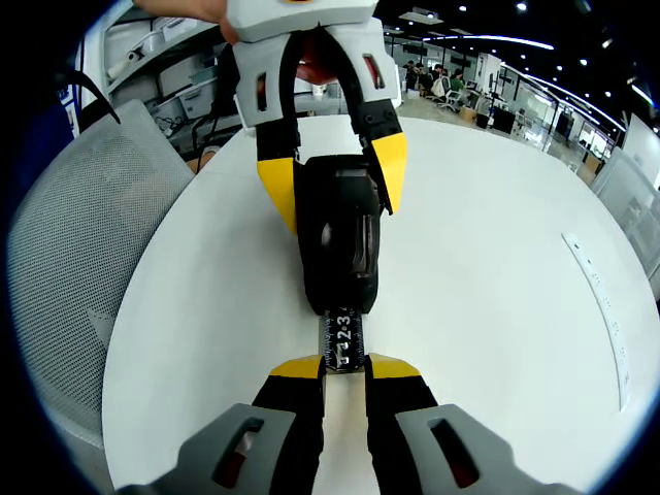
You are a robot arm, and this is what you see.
Guess how far the spot at (291, 155) is from the lens. Use metres.
0.113 meters
So how far away from us is the spot at (364, 218) in this picture? Use metres.
0.109 meters
Between the spot at (276, 281) and the spot at (472, 212), what's the distance? Use metres.
0.219 meters
Which sits further from the lens, the spot at (276, 281) or the spot at (250, 121)?
the spot at (276, 281)
